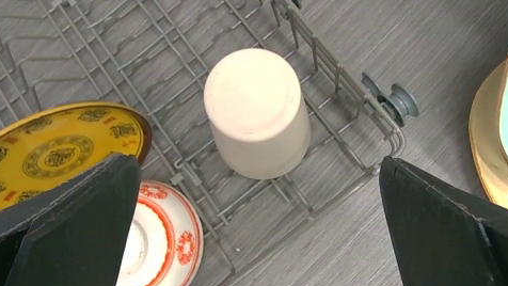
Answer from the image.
Relative to the red-and-white bowl at (x=163, y=250), is the camera's pointing error a rightward one?
Answer: yes
Does the red-and-white bowl at (x=163, y=250) appear somewhere other than left of the photo's centre?
Answer: no
If an object at the centre and the small yellow patterned plate at (x=57, y=143) were listed from left to right, would the small yellow patterned plate at (x=57, y=143) be listed after or before the centre object?
Answer: before
